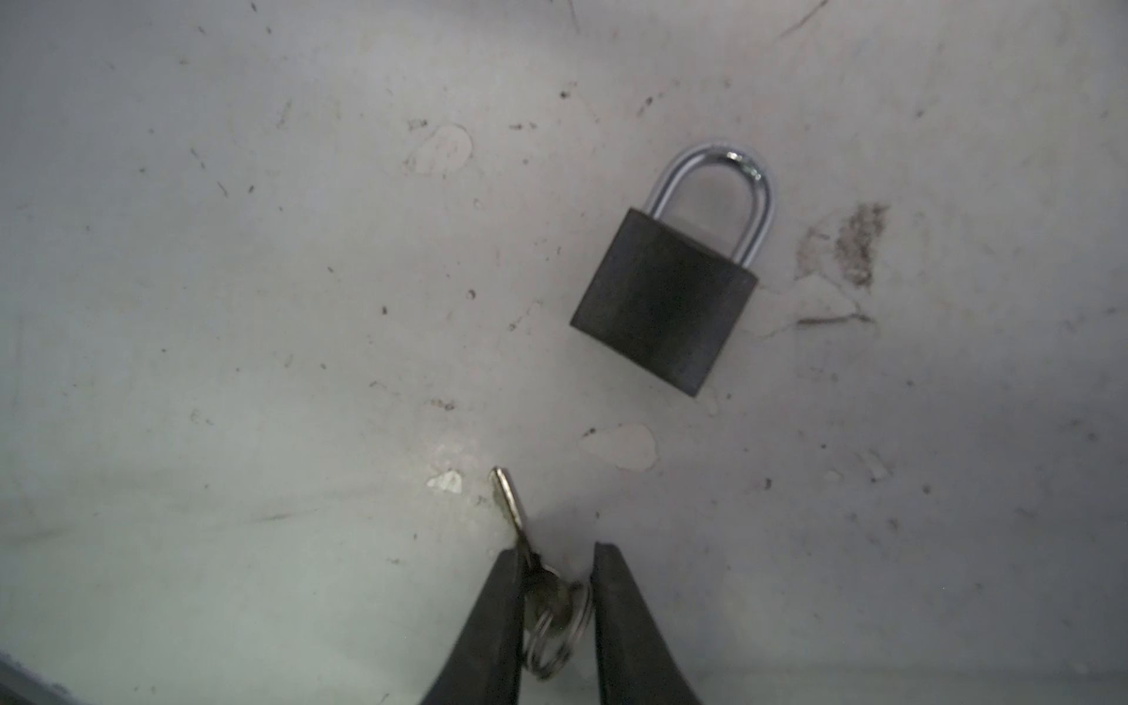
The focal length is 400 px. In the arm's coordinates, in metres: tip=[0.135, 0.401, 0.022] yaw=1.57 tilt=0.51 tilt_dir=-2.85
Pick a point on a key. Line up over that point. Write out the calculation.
Key: at (509, 500)
Spot straight below the gripper: (556, 557)
Gap right in the image ≈ -0.012 m
Gap up in the image ≈ 0.013 m
Image right, in the arm's axes = (cos(yaw), sin(yaw)) = (cos(1.57), sin(1.57)) = (0.001, 1.000)
Image up, in the arm's axes = (-sin(yaw), cos(yaw)) = (-1.000, 0.001)
Move = gap right × image right + gap up × image up = -0.012 × (0.001, 1.000) + 0.013 × (-1.000, 0.001) = (-0.013, -0.012) m
Goal = tip + move = (0.135, 0.401) + (-0.013, -0.012) = (0.122, 0.389) m
Distance to move = √((-0.013)² + (-0.012)²) = 0.018 m
Lined up before the move (within 0.02 m)? 0.018 < 0.02, so yes
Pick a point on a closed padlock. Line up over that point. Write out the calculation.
Closed padlock: at (665, 298)
Spot straight below the gripper: (556, 557)
Gap right in the image ≈ 0.026 m
Gap up in the image ≈ 0.059 m
Image right, in the arm's axes = (cos(yaw), sin(yaw)) = (cos(1.57), sin(1.57)) = (0.001, 1.000)
Image up, in the arm's axes = (-sin(yaw), cos(yaw)) = (-1.000, 0.001)
Move = gap right × image right + gap up × image up = 0.026 × (0.001, 1.000) + 0.059 × (-1.000, 0.001) = (-0.059, 0.026) m
Goal = tip + move = (0.135, 0.401) + (-0.059, 0.026) = (0.076, 0.427) m
Distance to move = √((-0.059)² + 0.026²) = 0.064 m
Lined up before the move (within 0.02 m)? 0.064 ≥ 0.02, so no
